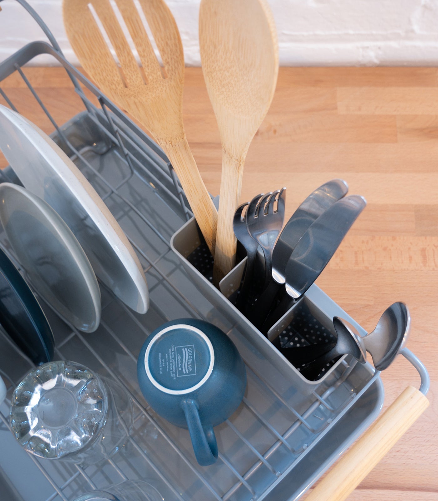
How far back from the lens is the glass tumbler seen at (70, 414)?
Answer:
Estimated at 55.2 cm.
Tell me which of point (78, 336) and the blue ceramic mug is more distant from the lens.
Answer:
My answer is point (78, 336).
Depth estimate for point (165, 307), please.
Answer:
I'd estimate 66.1 cm.
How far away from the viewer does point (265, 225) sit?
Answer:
Around 54.5 cm.
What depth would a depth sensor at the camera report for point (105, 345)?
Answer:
Close to 64.4 cm.
